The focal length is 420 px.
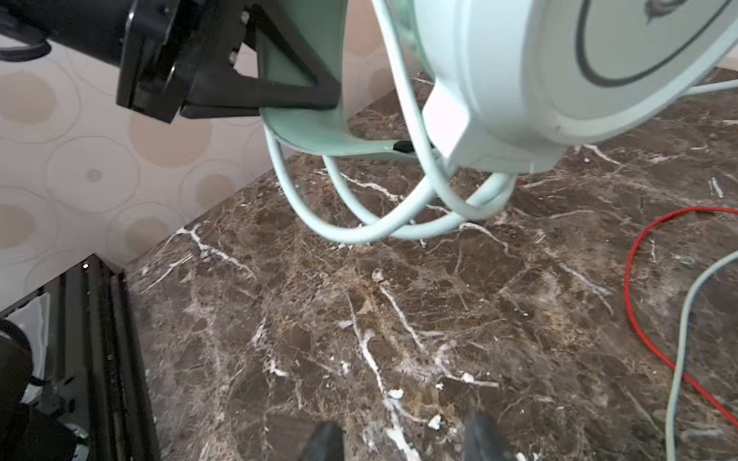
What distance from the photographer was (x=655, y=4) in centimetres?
8.5

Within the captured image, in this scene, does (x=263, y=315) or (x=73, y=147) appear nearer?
(x=263, y=315)

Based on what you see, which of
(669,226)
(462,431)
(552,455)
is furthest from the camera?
(669,226)

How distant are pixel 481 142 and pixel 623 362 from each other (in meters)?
0.270

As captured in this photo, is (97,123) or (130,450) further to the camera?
(97,123)

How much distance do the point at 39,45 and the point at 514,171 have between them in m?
0.199

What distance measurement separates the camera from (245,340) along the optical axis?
0.440 meters

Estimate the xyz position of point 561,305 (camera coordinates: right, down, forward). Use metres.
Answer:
(0.161, 0.057, 0.344)

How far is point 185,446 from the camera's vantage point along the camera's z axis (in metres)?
0.385

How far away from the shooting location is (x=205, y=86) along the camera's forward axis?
195mm

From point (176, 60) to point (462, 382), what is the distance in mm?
280

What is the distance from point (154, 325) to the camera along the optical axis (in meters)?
0.500

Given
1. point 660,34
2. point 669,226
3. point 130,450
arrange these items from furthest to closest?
point 130,450
point 669,226
point 660,34

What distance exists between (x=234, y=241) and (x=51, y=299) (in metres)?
0.258

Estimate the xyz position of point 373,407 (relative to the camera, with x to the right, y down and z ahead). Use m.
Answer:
(0.005, 0.130, 0.347)

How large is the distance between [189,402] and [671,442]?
0.381 meters

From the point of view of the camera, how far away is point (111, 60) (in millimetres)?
193

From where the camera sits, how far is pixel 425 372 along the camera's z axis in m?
0.350

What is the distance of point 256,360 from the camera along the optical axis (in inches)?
16.47

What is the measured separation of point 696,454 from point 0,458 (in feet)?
1.543

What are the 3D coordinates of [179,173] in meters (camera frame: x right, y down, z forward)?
(-0.280, -0.083, 0.654)

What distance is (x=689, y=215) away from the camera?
355 mm

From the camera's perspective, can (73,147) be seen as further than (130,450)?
Yes
